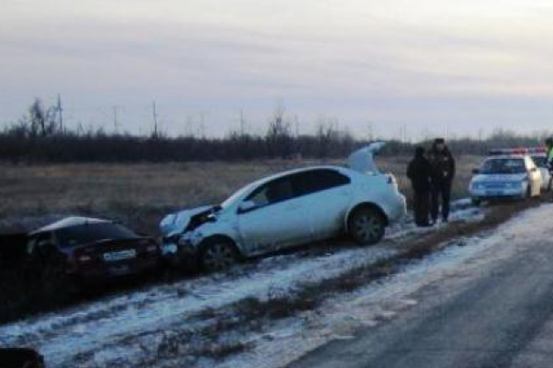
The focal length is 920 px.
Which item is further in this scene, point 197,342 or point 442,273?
point 442,273

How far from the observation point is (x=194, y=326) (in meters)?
10.1

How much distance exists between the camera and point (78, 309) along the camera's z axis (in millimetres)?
12748

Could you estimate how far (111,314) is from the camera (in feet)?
38.1

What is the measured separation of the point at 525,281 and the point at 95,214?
18494mm

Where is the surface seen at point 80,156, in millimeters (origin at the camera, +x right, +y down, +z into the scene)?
(-16505, -2304, 78925)

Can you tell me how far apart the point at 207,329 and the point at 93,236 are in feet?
18.0

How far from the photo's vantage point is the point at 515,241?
16.9 m

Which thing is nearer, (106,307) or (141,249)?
(106,307)

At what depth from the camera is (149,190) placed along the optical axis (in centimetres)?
3914

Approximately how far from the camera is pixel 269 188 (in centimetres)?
1707

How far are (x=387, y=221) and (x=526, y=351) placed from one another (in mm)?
9796

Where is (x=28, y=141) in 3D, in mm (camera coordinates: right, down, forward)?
(-20466, -3463, 77509)

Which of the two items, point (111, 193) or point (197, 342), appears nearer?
point (197, 342)

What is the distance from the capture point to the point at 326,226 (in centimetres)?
1730

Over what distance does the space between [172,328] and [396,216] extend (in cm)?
854

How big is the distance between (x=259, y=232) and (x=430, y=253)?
3131mm

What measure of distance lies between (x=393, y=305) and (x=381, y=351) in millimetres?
2453

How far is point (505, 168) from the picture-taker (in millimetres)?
28876

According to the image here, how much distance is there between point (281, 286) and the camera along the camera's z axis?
41.7 feet

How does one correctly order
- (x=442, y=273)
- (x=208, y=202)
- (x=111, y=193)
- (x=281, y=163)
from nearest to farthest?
(x=442, y=273)
(x=208, y=202)
(x=111, y=193)
(x=281, y=163)

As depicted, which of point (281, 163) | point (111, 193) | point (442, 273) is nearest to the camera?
point (442, 273)

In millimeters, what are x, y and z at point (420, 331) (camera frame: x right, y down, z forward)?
(1424, 1461, 9083)
